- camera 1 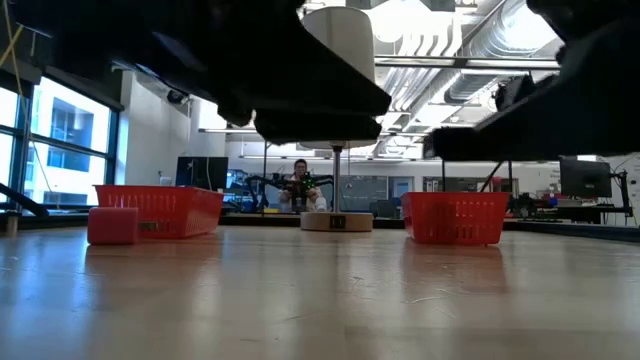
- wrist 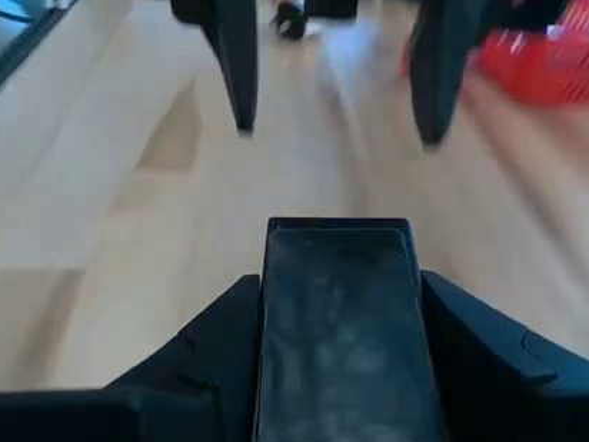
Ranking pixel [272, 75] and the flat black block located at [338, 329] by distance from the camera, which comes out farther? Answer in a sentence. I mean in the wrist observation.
I'd go with pixel [272, 75].

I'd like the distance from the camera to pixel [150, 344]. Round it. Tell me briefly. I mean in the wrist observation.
Somewhere near 7 inches.

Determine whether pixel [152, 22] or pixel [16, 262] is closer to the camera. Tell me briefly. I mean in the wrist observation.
pixel [16, 262]

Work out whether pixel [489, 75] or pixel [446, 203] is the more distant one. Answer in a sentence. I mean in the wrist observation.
Pixel [489, 75] is further away.

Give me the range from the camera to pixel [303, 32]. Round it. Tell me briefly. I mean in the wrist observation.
Maybe 16 inches.

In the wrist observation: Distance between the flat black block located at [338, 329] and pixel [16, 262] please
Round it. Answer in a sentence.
I'd say 7 inches.

